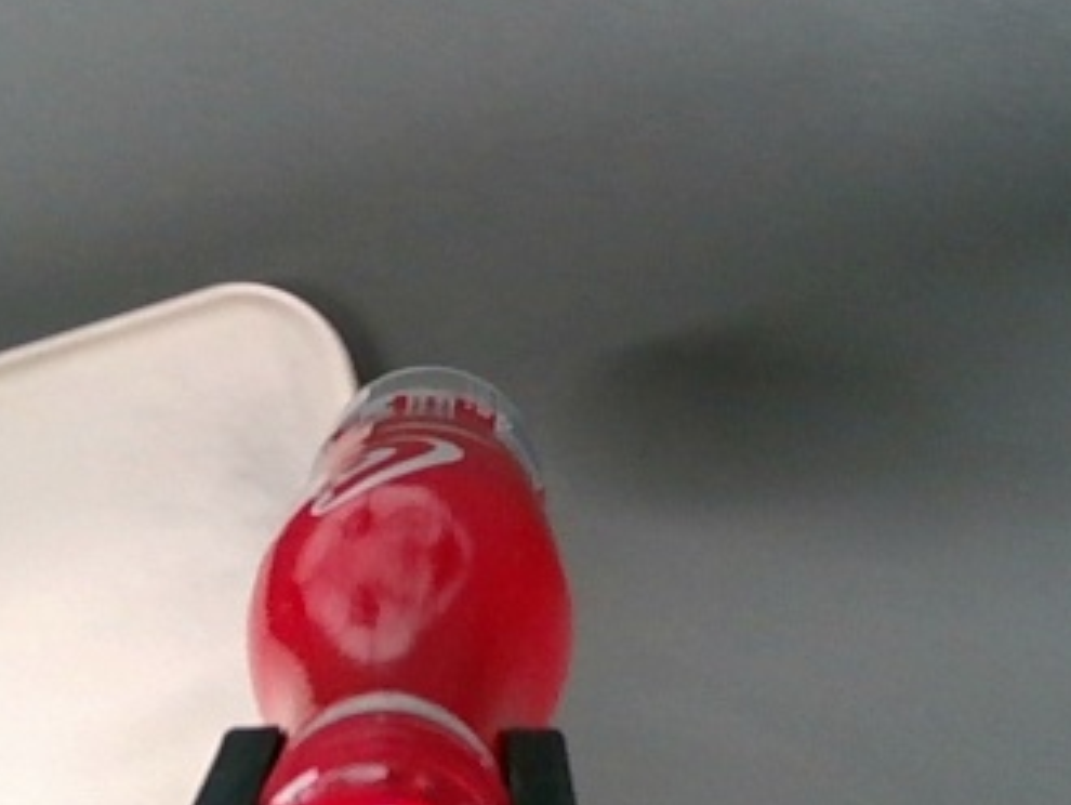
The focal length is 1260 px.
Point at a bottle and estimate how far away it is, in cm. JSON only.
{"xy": [394, 644], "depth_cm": 15.6}
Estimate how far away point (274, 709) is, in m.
0.170
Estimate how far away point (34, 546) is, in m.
0.406
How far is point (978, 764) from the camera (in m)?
0.374
